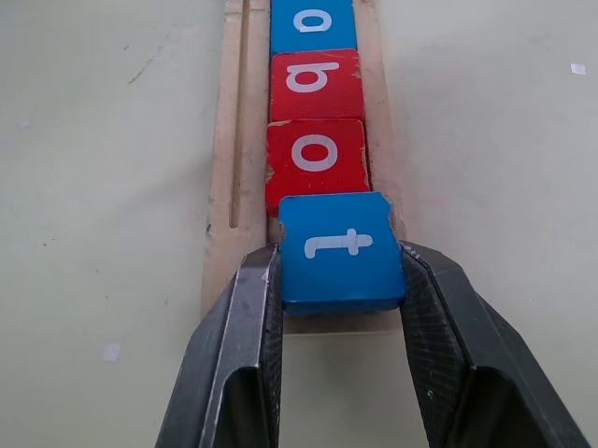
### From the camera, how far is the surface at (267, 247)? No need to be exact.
About 0.09 meters.

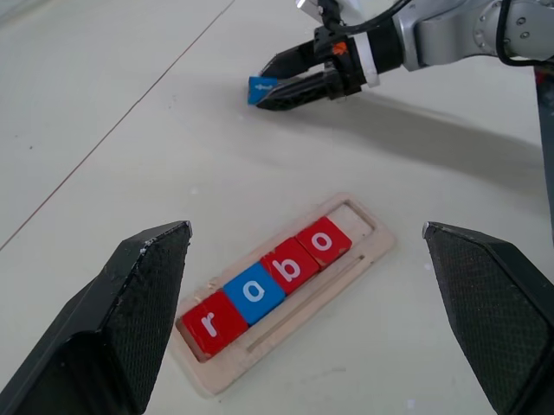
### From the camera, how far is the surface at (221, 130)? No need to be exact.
About 0.30 meters.

